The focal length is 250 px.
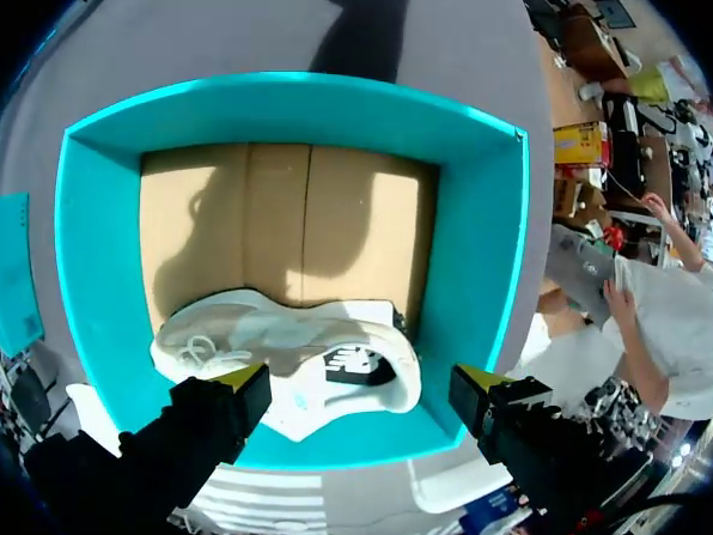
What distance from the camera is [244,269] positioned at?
25.8 centimetres

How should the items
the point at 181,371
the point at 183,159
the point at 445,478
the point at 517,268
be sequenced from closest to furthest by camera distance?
the point at 517,268, the point at 181,371, the point at 183,159, the point at 445,478

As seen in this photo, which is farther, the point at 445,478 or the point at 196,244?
the point at 445,478

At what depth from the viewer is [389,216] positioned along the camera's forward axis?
0.899 ft

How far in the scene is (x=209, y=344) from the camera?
0.192 metres

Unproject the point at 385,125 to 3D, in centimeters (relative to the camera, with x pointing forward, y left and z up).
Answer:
(17.2, -2.2, 10.9)

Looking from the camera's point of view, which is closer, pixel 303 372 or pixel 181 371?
pixel 303 372

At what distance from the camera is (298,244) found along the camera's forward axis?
0.864 feet

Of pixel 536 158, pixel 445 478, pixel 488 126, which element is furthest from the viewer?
pixel 445 478

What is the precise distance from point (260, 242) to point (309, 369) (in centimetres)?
14.6

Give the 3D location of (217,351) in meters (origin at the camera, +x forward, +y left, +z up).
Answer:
(0.188, 0.122, -0.072)

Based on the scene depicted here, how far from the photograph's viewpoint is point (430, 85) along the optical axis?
0.247 meters

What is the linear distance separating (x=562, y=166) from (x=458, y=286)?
63.39 inches

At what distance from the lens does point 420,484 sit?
57.1cm

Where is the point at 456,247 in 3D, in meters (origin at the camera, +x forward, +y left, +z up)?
(0.238, -0.099, 0.020)

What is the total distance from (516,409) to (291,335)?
177 mm

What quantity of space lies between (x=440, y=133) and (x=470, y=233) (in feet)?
0.312

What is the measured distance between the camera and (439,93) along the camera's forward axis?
0.251 meters

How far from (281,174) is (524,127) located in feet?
1.167

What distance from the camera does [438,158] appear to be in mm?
240

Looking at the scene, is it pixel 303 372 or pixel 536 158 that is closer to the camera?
pixel 303 372

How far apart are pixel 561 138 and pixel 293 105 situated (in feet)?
5.733

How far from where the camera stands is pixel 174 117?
12.9cm
